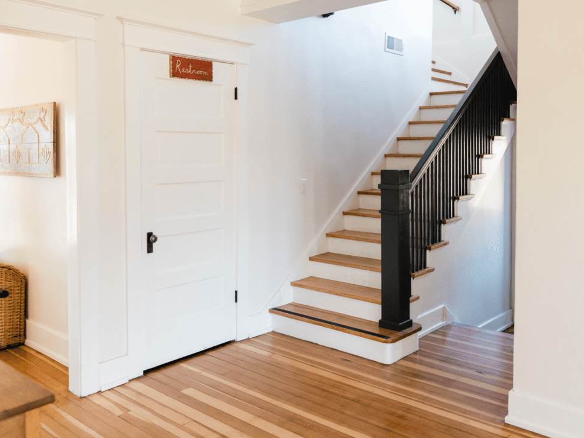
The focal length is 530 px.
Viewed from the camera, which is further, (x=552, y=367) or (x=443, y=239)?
(x=443, y=239)

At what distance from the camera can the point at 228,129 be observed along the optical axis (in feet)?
12.9

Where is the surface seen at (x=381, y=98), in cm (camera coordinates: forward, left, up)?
(547, -92, 124)

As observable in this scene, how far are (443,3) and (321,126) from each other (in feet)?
12.5

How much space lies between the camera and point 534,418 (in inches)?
109

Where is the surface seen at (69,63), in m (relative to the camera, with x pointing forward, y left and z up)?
(3.10, 1.29, 0.90)

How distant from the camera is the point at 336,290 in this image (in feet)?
13.8

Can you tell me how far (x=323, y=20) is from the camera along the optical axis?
15.3 feet

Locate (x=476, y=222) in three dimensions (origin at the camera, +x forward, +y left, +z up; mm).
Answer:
(5060, -1752, -37)

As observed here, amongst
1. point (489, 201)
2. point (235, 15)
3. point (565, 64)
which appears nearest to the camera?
point (565, 64)

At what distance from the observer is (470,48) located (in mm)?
7206

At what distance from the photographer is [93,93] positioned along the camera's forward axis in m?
3.14

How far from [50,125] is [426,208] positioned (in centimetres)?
279

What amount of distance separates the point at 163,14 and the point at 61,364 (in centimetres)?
247

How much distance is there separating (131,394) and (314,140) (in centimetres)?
254

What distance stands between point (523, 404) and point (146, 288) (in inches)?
92.9

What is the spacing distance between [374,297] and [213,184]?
1457 mm

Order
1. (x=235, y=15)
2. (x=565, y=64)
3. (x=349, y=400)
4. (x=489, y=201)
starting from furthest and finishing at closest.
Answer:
(x=489, y=201)
(x=235, y=15)
(x=349, y=400)
(x=565, y=64)

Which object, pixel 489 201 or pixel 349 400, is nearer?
pixel 349 400

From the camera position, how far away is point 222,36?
377 cm

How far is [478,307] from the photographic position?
5298 mm

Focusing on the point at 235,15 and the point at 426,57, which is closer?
the point at 235,15

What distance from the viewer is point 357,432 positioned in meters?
2.77
